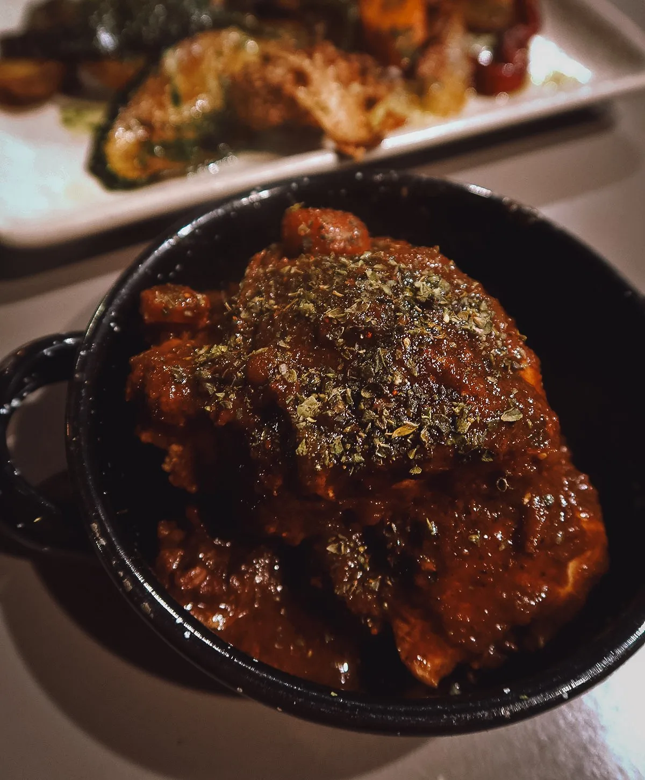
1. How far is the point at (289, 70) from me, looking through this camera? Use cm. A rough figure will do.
25 cm or so.
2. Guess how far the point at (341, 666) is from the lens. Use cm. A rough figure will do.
The point at (341, 666) sits about 16 cm away.
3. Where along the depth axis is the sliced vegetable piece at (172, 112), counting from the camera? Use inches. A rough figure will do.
It's 10 in away.
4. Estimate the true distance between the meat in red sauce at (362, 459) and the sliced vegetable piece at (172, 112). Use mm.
Around 153 mm, point to point.
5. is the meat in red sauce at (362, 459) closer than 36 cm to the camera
yep
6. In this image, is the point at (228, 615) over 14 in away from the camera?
nope
